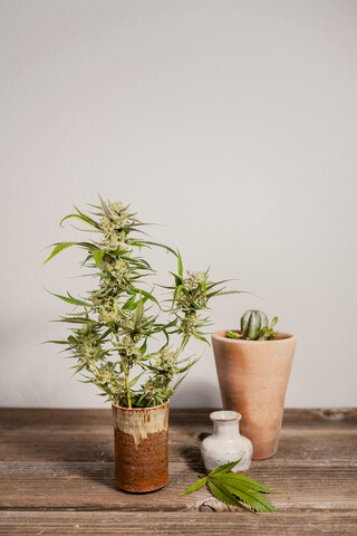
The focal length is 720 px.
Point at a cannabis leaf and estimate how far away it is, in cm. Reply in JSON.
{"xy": [235, 489], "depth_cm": 87.9}
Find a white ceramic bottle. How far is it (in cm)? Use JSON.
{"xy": [227, 443], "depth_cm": 93.1}
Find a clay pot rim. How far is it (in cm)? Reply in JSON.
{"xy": [243, 341], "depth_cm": 99.8}
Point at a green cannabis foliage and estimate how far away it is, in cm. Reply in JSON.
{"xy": [131, 313], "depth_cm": 88.8}
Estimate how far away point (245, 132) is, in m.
1.215
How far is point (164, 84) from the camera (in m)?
1.216
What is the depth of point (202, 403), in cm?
123.1
